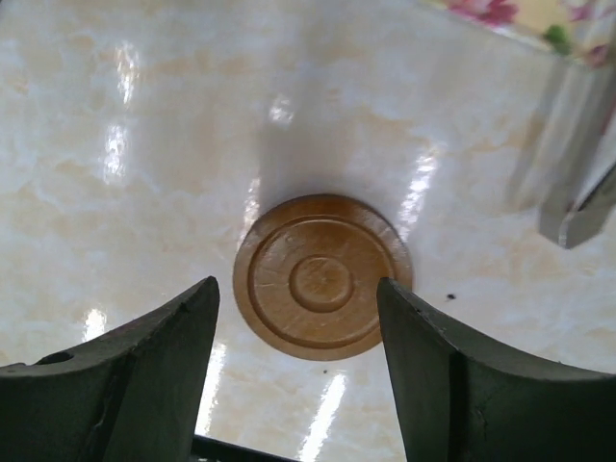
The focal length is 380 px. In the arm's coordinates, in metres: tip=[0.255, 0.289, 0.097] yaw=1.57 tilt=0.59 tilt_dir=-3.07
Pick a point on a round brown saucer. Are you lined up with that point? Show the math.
Round brown saucer: pixel (313, 259)
Where the gripper would land: (306, 232)
Offset right in the picture ~ 0.004 m
Offset up in the picture ~ -0.017 m
Picture right, in the arm's axes = (cos(yaw), sin(yaw)) = (cos(1.57), sin(1.57)) = (0.001, 1.000)
Picture up, in the arm's axes = (-sin(yaw), cos(yaw)) = (-1.000, 0.001)
Move = offset right * picture right + offset up * picture up = 0.004 * (0.001, 1.000) + (-0.017) * (-1.000, 0.001) = (0.017, 0.004) m
Goal = tip + move = (0.255, 0.289) + (0.017, 0.004) = (0.272, 0.293) m
Length of the move = sqrt(0.017**2 + 0.004**2) = 0.017 m
Lined up (within 0.02 m)? 0.017 < 0.02, so yes
